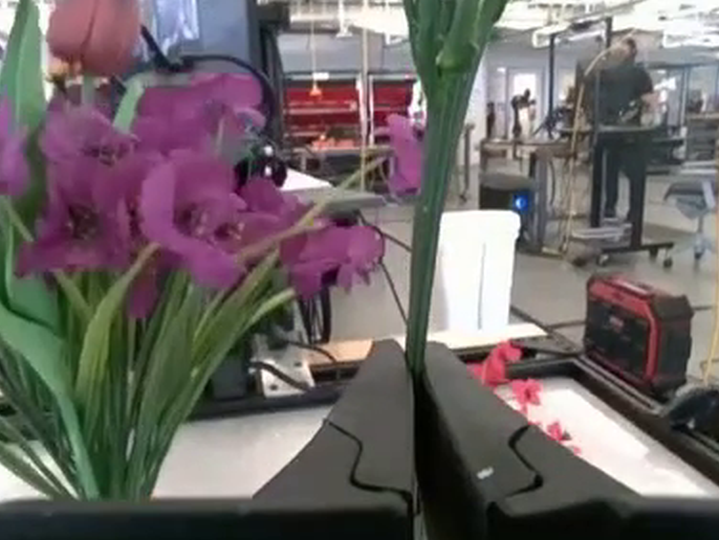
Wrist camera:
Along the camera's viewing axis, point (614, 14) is 4.3 meters out.
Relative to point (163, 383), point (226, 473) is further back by 0.3 meters.
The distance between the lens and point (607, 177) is 4.5 meters.
